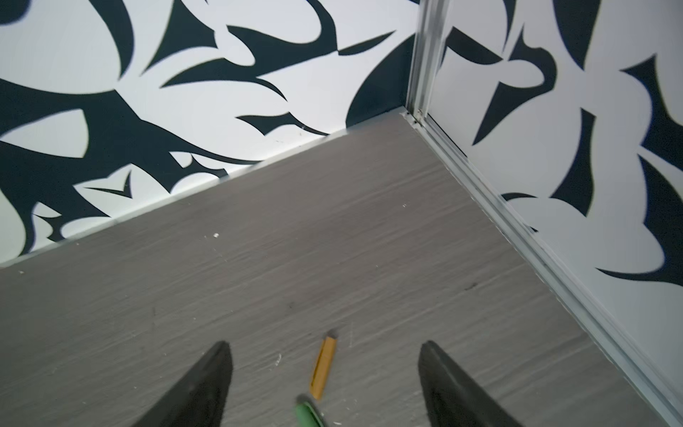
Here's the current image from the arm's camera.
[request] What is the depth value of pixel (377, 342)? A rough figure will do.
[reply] 29 centimetres.
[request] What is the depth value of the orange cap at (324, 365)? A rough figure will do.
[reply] 27 centimetres.
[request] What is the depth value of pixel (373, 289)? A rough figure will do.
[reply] 32 centimetres.
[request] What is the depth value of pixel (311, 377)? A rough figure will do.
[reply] 28 centimetres.
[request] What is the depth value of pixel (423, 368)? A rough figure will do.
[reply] 9 centimetres.
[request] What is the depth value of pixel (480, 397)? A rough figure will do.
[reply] 6 centimetres.
